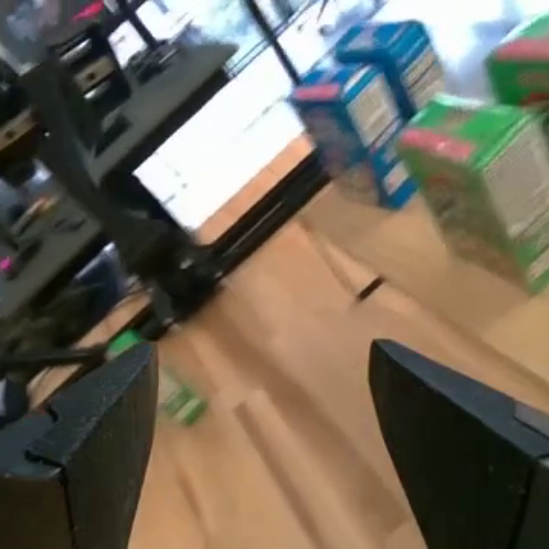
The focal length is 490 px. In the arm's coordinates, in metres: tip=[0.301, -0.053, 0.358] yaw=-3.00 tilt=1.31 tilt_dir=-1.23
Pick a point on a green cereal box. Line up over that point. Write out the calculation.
Green cereal box: pixel (476, 154)
Going straight down, the gripper lands: below the image
Gap right in the image ≈ 0.081 m
Gap up in the image ≈ 0.162 m
Image right, in the arm's axes = (cos(yaw), sin(yaw)) = (cos(-3.00), sin(-3.00)) = (-0.990, -0.141)
Image up, in the arm's axes = (-sin(yaw), cos(yaw)) = (0.141, -0.990)
Move = gap right × image right + gap up × image up = 0.081 × (-0.990, -0.141) + 0.162 × (0.141, -0.990) = (-0.057, -0.172) m
Goal = tip + move = (0.301, -0.053) + (-0.057, -0.172) = (0.244, -0.225) m
Length of the move = √((-0.057)² + (-0.172)²) = 0.181 m
Lined up to begin with (within 0.02 m)? 0.181 ≥ 0.02, so no
